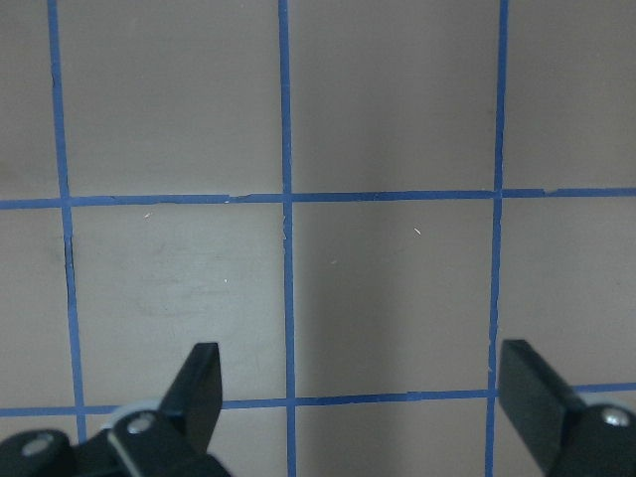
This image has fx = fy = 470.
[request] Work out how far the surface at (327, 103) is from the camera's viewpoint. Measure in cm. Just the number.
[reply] 50.8
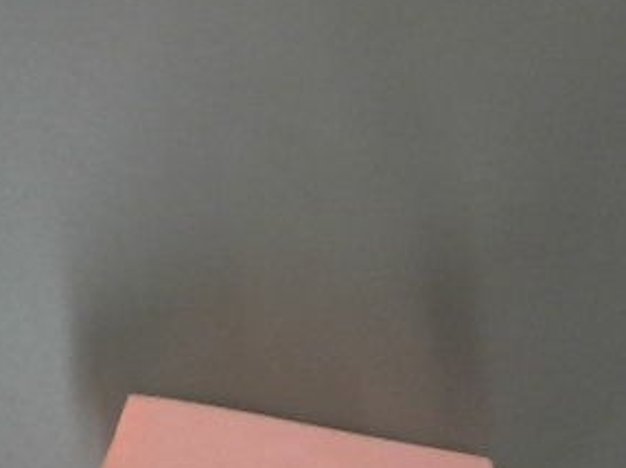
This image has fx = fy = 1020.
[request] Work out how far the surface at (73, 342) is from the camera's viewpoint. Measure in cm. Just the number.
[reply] 17.3
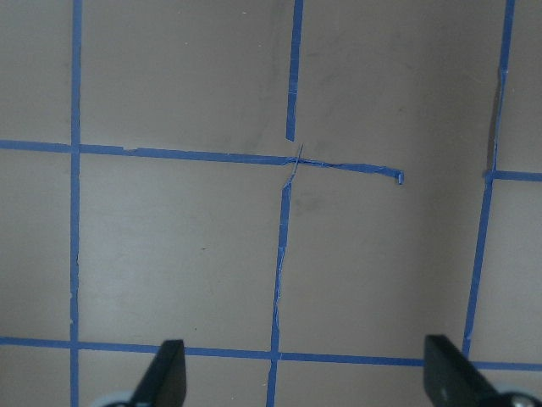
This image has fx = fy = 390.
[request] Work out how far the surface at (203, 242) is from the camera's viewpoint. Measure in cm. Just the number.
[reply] 46.6
